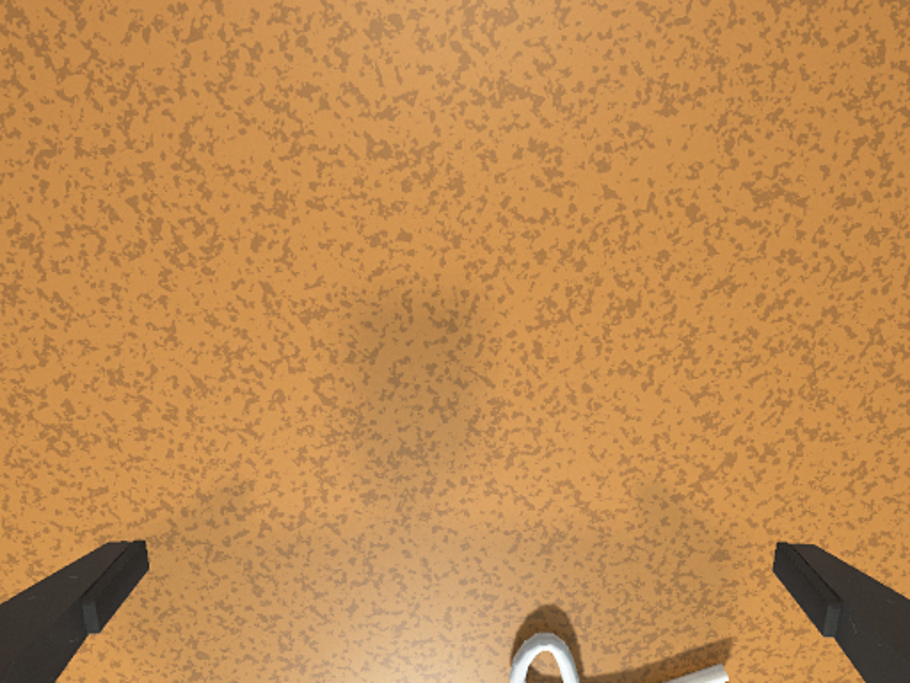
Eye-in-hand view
- How far ahead, along the approach direction, is pixel (493, 306) from the gripper fingers (millimetres)? A rough figure will do.
- about 83 millimetres
- Is pixel (351, 125) less than 69 millimetres away from the gripper tips or not? True or false?
- false
- Does the ray from the fingers go within 10 millimetres of pixel (493, 306)? True or false?
- false
- how to center the jaws on pixel (425, 634)? left or right, up or down, how much
(in millimetres) A rough figure will do.
- 11 millimetres left / 88 millimetres down
- Determine if the end effector, advanced 200 millimetres along its pointing direction, would still be short of pixel (425, 634). True or false?
- false
